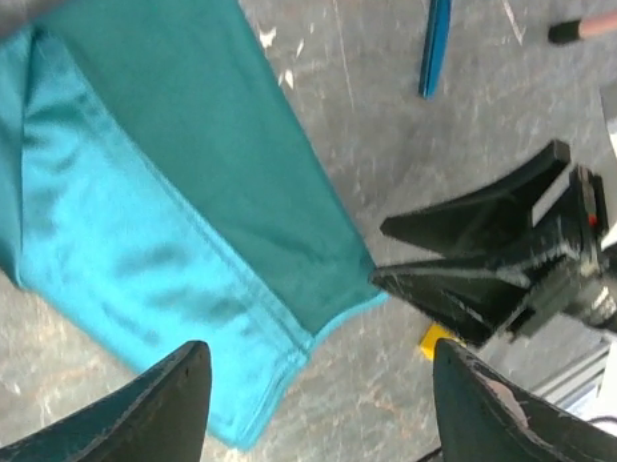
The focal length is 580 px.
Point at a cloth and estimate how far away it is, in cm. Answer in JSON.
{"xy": [107, 152], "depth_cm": 24.9}
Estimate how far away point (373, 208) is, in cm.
39.2
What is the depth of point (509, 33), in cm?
44.4
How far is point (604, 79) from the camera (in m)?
0.582
